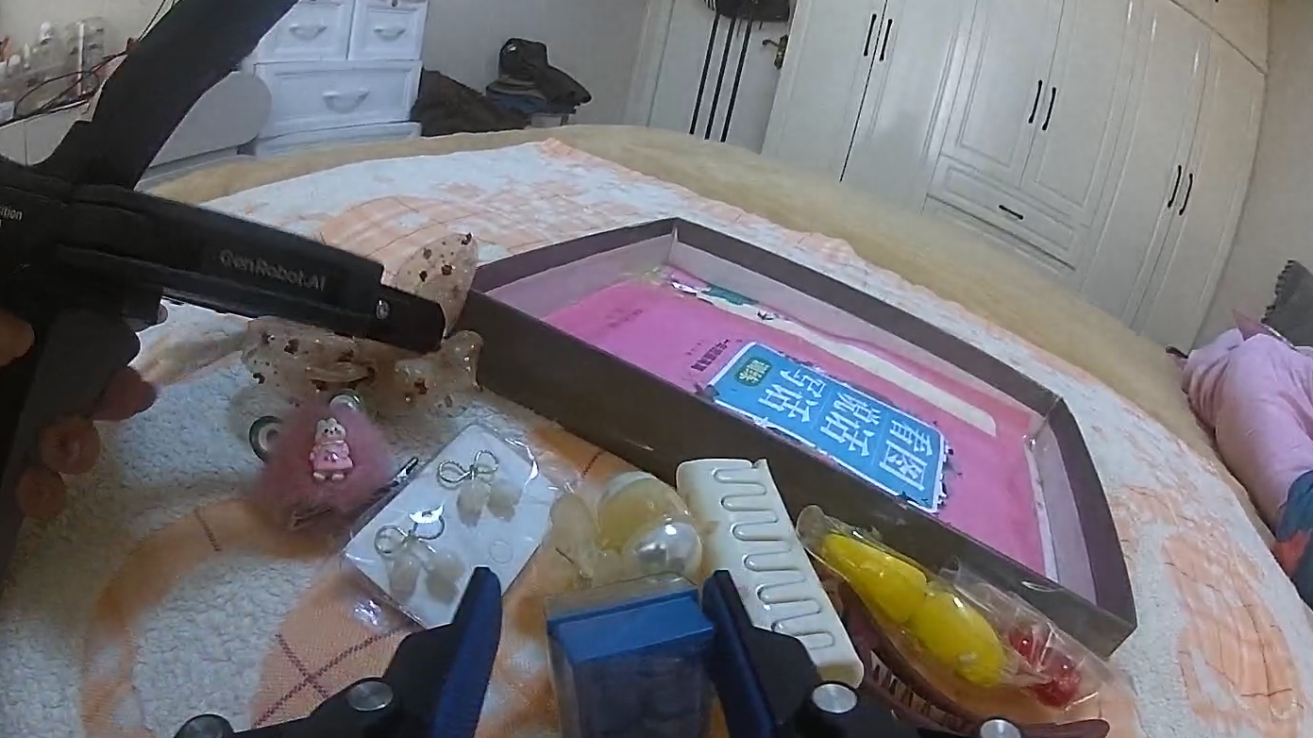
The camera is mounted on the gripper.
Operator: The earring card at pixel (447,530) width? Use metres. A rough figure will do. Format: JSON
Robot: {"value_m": 0.04}
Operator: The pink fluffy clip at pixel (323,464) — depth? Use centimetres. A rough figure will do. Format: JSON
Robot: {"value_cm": 14}
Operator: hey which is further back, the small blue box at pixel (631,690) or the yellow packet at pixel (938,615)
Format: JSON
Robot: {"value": "yellow packet"}
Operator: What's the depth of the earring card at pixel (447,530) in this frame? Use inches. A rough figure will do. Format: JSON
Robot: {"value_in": 6}
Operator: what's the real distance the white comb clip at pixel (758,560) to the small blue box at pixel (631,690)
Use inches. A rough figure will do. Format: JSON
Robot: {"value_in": 2}
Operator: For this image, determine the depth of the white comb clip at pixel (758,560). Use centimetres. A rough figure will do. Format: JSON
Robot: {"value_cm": 14}
